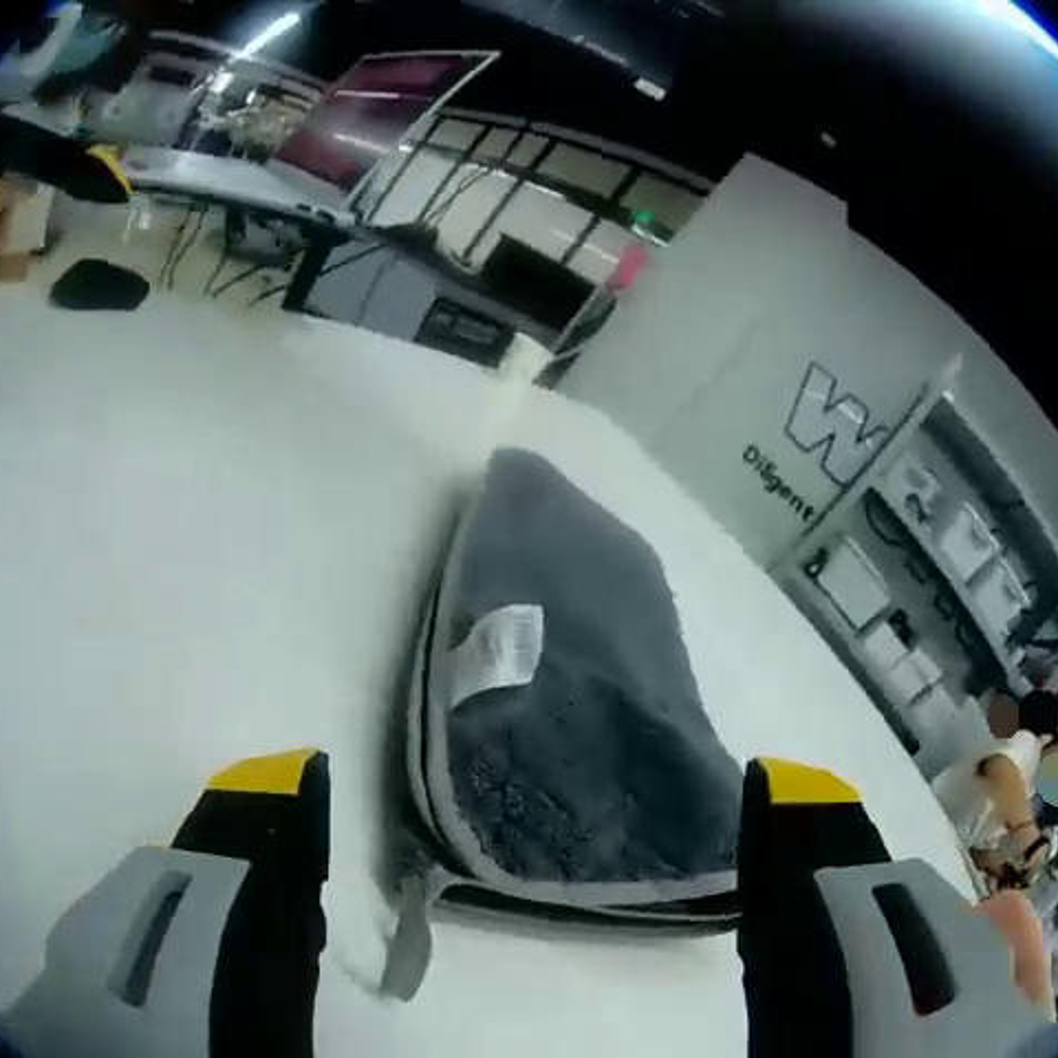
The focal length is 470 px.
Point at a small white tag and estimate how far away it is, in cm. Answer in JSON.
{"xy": [499, 655], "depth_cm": 16.4}
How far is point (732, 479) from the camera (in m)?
2.475
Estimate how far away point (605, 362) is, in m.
2.600
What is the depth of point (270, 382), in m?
0.308
